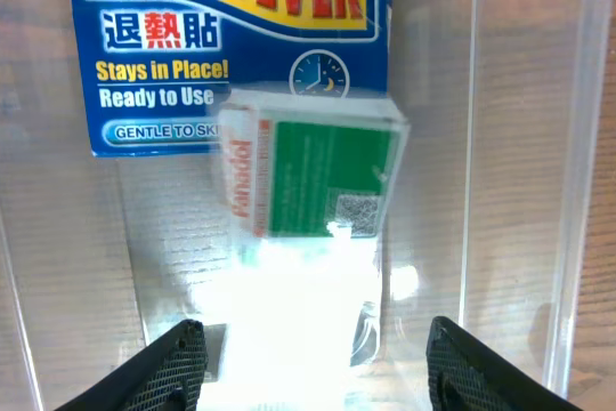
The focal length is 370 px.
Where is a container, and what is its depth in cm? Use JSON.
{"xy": [84, 246], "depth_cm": 15.9}
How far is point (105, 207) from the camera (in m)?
0.157
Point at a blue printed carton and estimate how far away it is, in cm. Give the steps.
Pixel: (173, 50)
Edge pixels: (82, 78), (386, 78)
Size in the image = 386 - 82 = 304 px
Real size ~ 9.9 cm
Distance = focal length * real size / size in the image = 370 * 9.9 / 304 = 12.0 cm
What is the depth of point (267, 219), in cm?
11.6
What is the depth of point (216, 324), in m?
0.172
